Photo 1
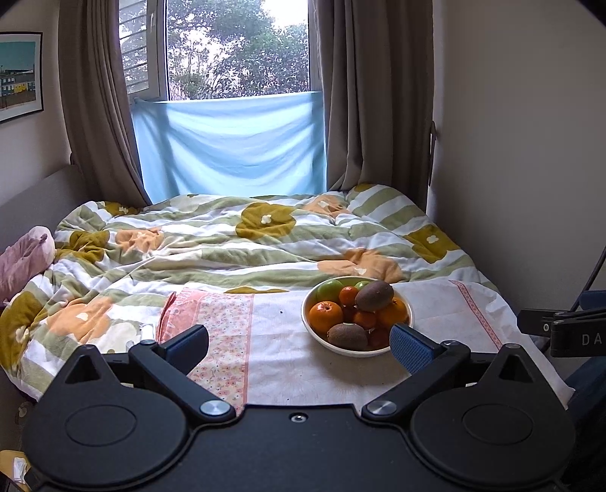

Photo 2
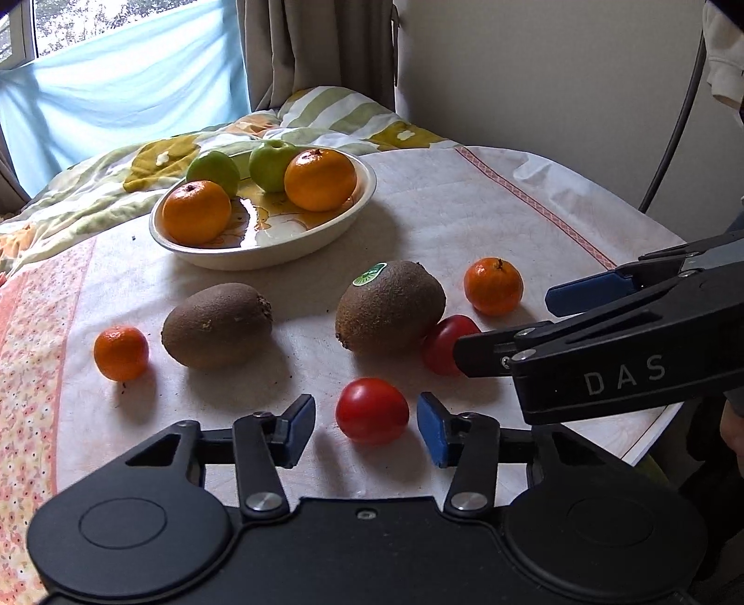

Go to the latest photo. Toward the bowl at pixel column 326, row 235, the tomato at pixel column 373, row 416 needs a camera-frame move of 31 mm left, 99 mm up and 94 mm forward.
